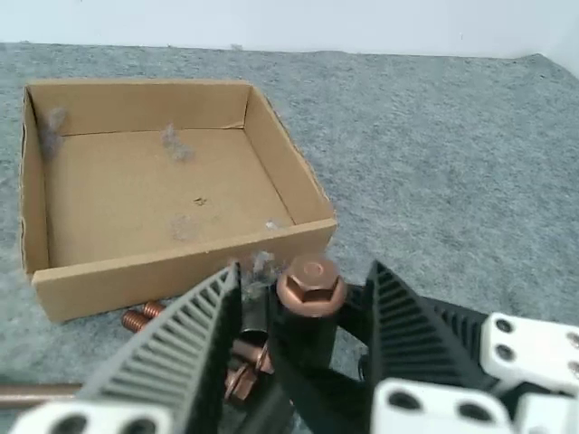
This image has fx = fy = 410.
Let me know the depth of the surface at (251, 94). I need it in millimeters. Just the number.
350
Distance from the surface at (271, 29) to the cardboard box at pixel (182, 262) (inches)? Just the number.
13.9
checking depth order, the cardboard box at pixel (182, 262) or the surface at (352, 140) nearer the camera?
cardboard box at pixel (182, 262)
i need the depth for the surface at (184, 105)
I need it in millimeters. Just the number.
337
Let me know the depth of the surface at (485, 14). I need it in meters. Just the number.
0.570
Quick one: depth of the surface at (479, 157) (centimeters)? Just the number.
43.2
